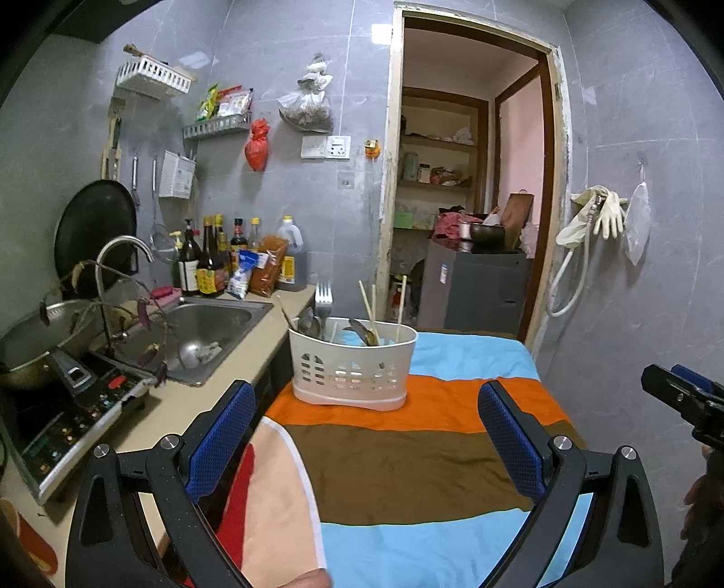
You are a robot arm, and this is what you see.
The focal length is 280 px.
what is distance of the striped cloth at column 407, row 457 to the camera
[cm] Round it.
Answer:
33
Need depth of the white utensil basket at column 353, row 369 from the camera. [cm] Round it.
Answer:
39
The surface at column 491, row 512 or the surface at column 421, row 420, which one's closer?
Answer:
surface at column 491, row 512
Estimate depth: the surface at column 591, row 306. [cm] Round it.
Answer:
83
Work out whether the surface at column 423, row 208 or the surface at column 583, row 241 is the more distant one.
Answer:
surface at column 423, row 208
